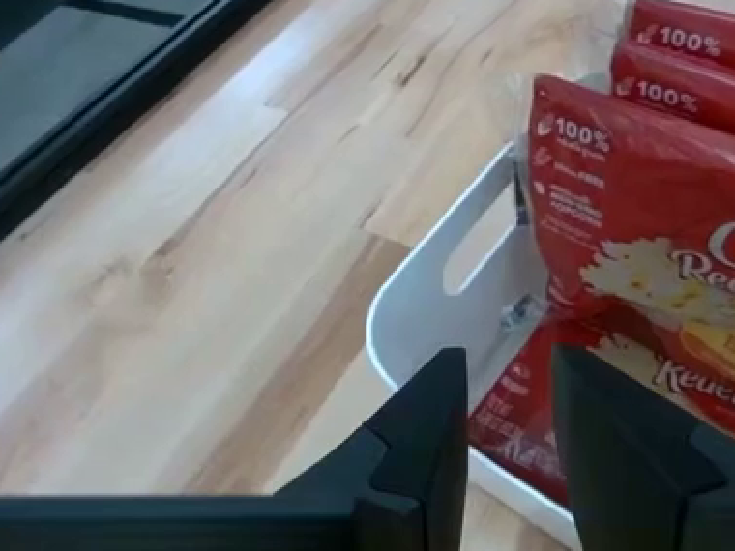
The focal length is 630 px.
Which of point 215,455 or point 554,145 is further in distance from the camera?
point 215,455

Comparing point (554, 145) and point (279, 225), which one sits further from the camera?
point (279, 225)

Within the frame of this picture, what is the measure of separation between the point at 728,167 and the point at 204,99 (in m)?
0.389

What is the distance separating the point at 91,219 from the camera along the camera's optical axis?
408 millimetres

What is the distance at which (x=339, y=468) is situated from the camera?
0.065 metres

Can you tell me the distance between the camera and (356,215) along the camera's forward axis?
14.28 inches

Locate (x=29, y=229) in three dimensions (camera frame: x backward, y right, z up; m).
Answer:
(-0.414, -0.206, 0.029)

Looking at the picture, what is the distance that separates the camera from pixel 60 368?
1.143 feet

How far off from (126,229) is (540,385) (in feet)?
0.896

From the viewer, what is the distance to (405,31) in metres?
0.457

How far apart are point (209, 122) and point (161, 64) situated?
0.066 meters

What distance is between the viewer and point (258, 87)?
0.455 metres

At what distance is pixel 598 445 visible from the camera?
0.077 meters

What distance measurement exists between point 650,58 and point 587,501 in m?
0.141

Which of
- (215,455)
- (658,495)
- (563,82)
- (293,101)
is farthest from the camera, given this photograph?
(293,101)

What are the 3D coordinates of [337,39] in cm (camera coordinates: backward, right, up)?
(-47.0, -2.1, 17.6)

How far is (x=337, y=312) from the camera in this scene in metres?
0.325

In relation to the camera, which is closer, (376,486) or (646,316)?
(376,486)

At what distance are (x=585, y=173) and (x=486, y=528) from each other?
142mm

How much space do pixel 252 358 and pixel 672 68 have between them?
232mm

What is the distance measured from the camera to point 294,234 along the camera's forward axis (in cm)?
36.6

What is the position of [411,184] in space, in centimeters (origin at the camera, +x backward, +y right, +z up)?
(-36.4, 2.6, 5.3)

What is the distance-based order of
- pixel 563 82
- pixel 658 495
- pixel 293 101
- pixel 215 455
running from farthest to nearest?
pixel 293 101
pixel 215 455
pixel 563 82
pixel 658 495
